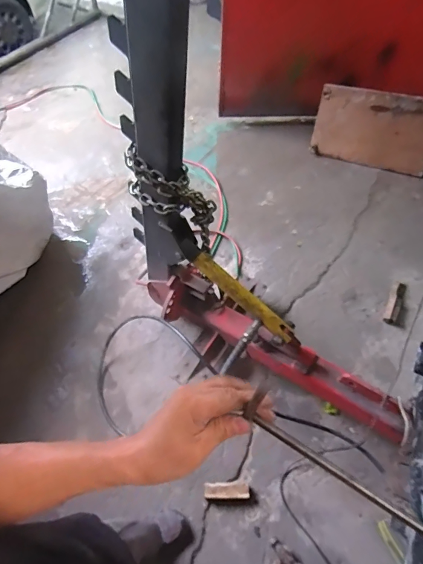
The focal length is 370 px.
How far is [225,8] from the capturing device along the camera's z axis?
6.531 feet

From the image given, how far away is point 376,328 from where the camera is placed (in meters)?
1.615

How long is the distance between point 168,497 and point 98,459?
1.004 meters

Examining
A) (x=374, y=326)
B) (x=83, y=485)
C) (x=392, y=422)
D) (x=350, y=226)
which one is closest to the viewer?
(x=83, y=485)

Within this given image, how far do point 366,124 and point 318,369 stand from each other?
5.255 ft

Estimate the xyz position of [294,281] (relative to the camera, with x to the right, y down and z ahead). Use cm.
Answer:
(38.5, -1.0, 179.2)

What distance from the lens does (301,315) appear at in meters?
1.699

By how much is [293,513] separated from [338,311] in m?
0.810

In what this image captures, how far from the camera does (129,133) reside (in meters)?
0.961

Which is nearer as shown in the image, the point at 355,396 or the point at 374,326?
the point at 355,396

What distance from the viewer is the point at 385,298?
1702 millimetres

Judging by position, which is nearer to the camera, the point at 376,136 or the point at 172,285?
the point at 172,285

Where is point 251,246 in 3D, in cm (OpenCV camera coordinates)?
(19.4, -18.2, 186.4)

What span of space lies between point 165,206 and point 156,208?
1.52 inches

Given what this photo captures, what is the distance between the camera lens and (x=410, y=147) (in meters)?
2.155

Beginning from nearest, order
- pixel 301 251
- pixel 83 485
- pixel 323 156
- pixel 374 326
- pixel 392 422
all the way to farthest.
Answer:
pixel 83 485, pixel 392 422, pixel 374 326, pixel 301 251, pixel 323 156

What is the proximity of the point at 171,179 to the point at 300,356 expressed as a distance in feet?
2.311

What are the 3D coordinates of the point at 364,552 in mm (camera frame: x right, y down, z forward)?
(440, 782, 1180)

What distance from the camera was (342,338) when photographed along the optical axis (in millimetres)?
1615

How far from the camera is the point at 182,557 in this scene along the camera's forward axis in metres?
1.157

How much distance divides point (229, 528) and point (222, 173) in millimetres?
1869

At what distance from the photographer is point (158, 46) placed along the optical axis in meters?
0.757

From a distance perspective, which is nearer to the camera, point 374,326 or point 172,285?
point 172,285
